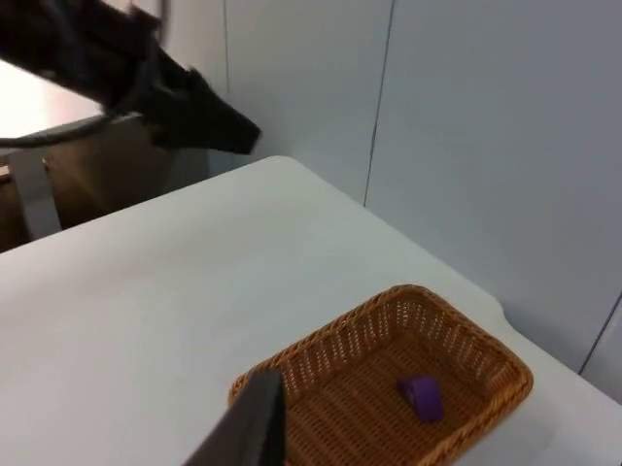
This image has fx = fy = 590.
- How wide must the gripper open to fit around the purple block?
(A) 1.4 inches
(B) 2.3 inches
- A
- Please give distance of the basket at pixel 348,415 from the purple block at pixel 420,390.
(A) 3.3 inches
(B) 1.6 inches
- A
